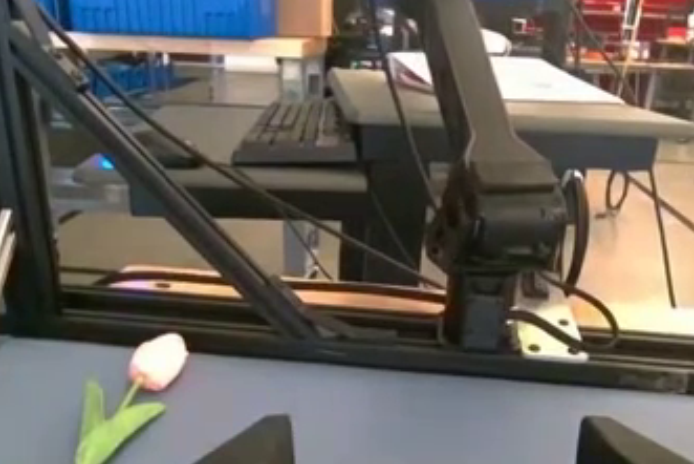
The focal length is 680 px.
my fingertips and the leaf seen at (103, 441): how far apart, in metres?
0.34 m
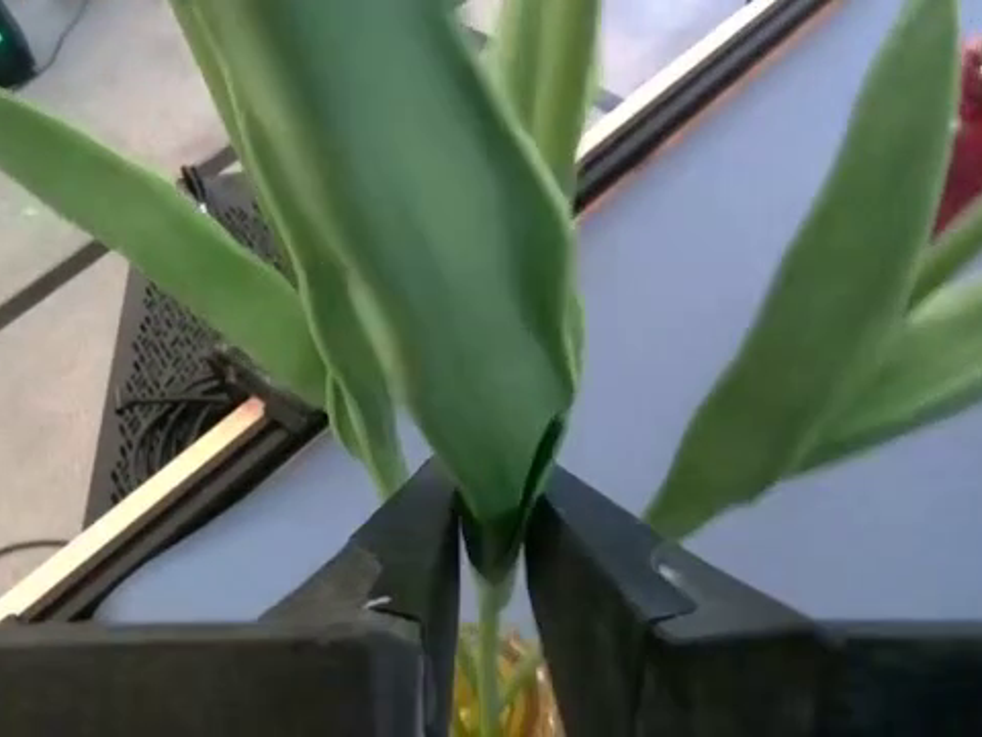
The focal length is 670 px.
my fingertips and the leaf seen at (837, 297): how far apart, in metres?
0.06 m
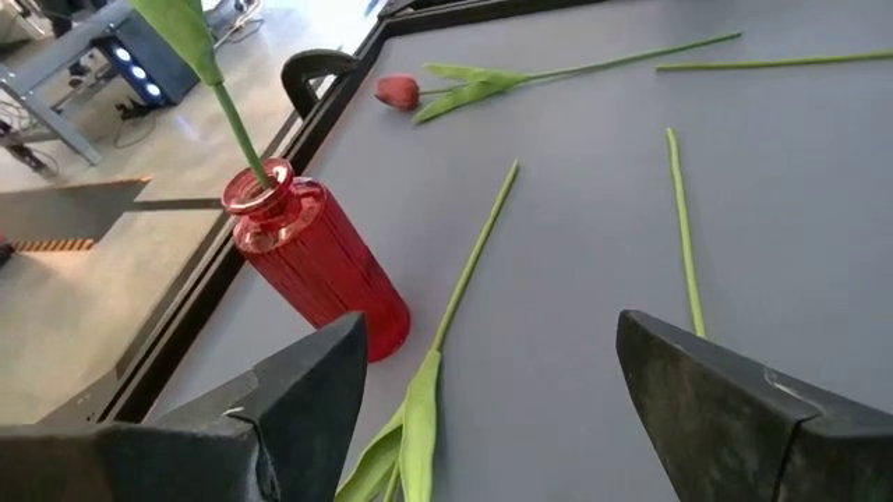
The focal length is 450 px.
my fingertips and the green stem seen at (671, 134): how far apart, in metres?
0.29 m
